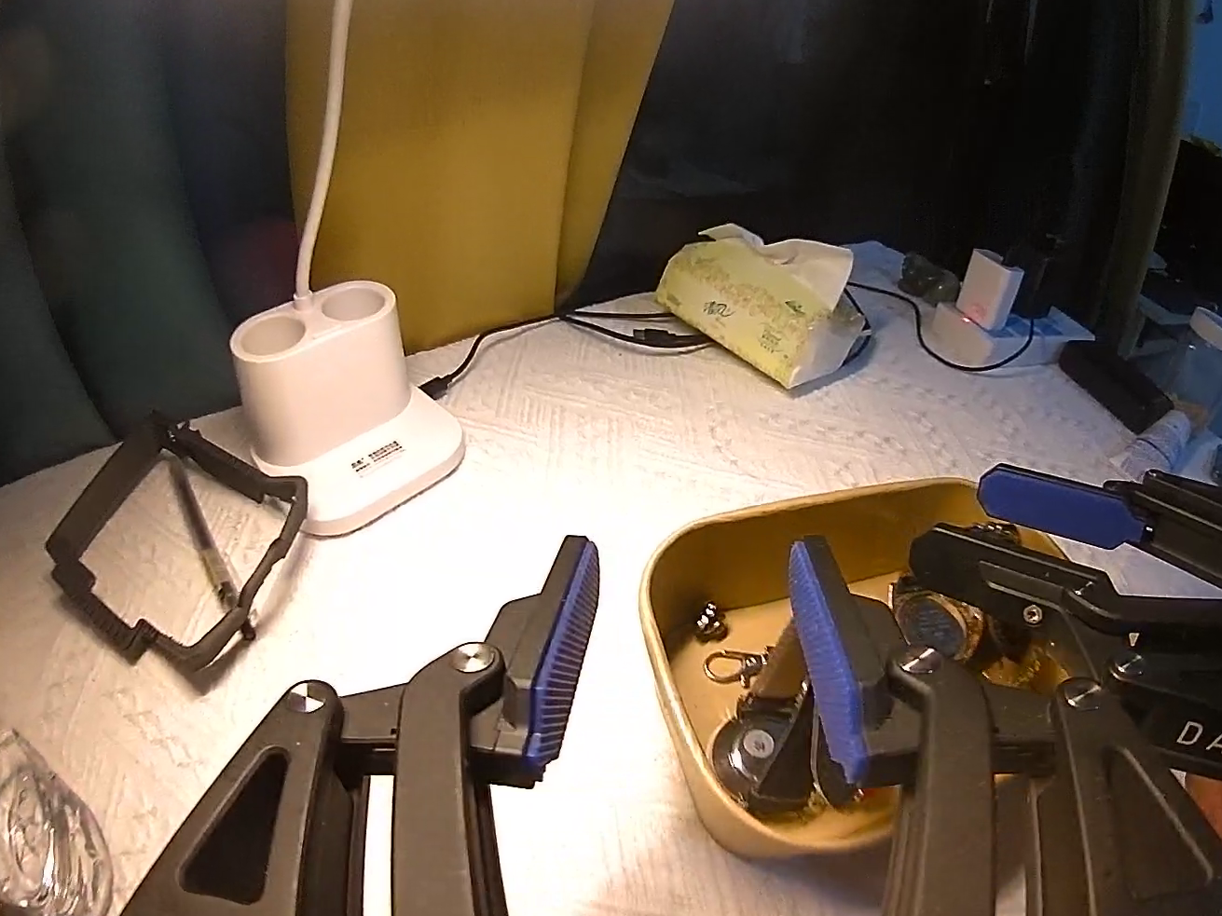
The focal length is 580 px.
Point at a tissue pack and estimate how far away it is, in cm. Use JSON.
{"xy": [771, 304], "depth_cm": 34.5}
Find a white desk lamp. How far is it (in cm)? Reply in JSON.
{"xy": [336, 414], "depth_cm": 23.3}
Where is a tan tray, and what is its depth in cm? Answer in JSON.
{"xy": [729, 561], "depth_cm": 19.8}
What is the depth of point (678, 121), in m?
0.41
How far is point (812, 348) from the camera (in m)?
0.34
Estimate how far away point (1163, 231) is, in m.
1.20
